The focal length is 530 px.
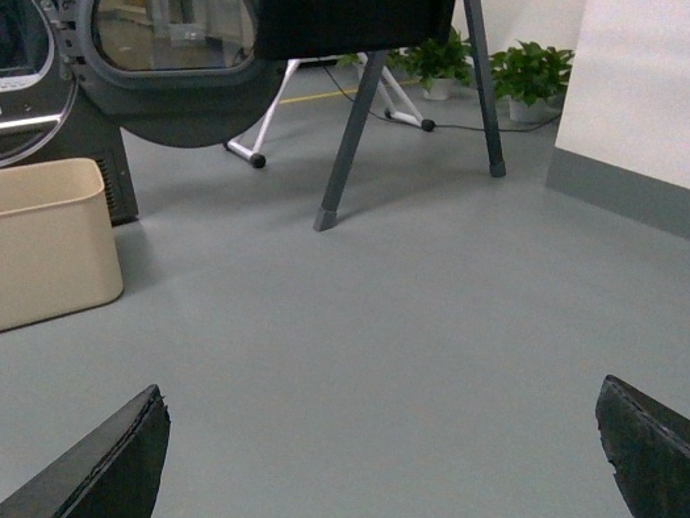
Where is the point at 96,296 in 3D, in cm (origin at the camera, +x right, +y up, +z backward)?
(-48.0, -7.2, -99.1)

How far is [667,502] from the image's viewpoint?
83 millimetres

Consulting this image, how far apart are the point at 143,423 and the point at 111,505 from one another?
0.014m

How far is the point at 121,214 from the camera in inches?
49.34

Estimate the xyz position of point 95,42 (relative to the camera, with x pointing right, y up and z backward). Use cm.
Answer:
(-48.9, 42.4, -101.7)

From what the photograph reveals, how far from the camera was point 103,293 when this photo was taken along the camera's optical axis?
3.267 ft

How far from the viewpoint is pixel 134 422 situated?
0.278ft

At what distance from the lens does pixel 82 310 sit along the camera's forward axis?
1.014 meters

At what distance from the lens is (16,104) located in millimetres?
1048

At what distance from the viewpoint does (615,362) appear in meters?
0.877

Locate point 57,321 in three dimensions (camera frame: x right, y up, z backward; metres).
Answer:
(-0.556, -0.121, -0.985)

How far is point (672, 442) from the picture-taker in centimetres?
8.1

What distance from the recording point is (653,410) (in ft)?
0.284
